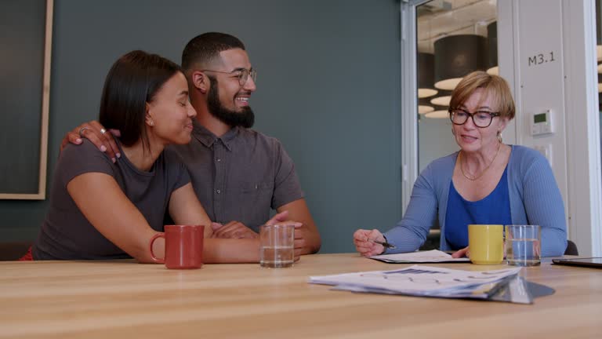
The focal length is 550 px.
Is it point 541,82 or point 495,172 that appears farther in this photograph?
point 541,82

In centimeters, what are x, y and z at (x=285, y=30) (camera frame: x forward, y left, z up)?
(362, 10, 91)

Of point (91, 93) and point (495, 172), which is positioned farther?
point (91, 93)

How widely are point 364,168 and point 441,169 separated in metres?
1.82

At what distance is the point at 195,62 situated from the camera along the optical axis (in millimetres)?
2463

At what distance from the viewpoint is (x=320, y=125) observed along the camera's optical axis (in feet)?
12.2

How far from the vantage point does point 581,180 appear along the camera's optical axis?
2832 mm

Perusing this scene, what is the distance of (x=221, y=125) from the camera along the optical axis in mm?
2348

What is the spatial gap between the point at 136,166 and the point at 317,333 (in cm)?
128

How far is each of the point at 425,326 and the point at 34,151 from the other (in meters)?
2.58

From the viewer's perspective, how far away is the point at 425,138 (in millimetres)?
4012

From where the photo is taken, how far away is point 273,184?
2344mm

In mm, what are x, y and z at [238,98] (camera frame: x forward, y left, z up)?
(2383, 269, 306)

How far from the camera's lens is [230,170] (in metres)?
2.24

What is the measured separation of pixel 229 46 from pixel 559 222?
4.92 feet

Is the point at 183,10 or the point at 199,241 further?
the point at 183,10

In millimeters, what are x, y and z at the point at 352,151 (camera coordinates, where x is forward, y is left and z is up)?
(3850, -357, 128)

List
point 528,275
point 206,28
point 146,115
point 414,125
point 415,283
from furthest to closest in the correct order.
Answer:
point 414,125 > point 206,28 > point 146,115 > point 528,275 > point 415,283

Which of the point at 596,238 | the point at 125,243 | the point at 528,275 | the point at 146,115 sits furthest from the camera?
the point at 596,238

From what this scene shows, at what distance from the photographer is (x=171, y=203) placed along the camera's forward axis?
1835mm

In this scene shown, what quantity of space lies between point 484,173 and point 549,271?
89cm

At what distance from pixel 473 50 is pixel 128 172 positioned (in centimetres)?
267

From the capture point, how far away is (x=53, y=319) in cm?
59
